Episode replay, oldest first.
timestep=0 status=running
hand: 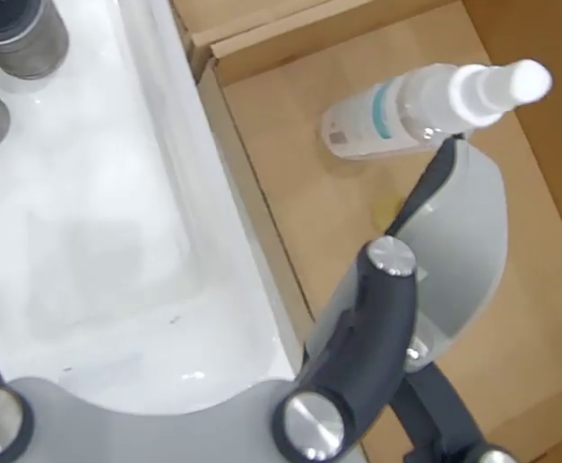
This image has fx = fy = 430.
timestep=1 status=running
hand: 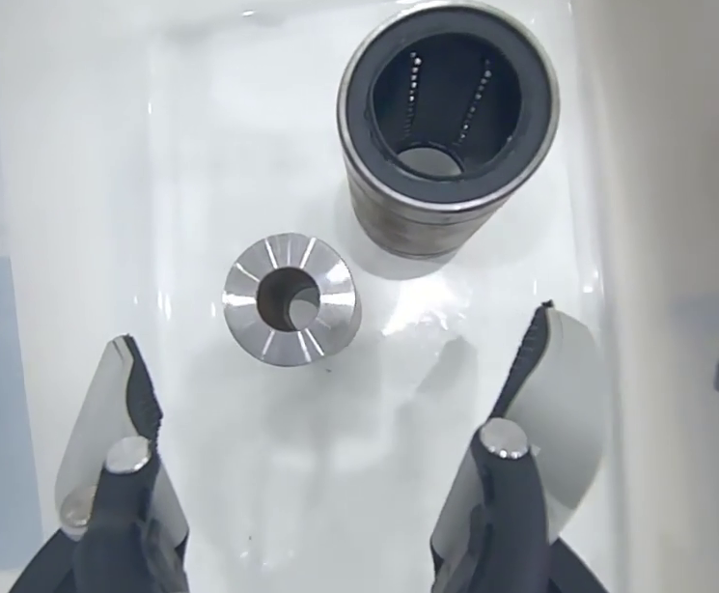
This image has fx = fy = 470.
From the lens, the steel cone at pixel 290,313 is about 14.0 cm away.
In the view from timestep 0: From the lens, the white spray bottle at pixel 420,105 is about 19.7 cm away.
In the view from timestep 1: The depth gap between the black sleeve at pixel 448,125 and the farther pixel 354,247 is 2.9 cm.
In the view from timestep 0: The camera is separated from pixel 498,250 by 9.7 cm.
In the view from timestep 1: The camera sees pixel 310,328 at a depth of 12.7 cm.
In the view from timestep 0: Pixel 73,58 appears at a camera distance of 24.1 cm.
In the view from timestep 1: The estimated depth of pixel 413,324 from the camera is 17.6 cm.
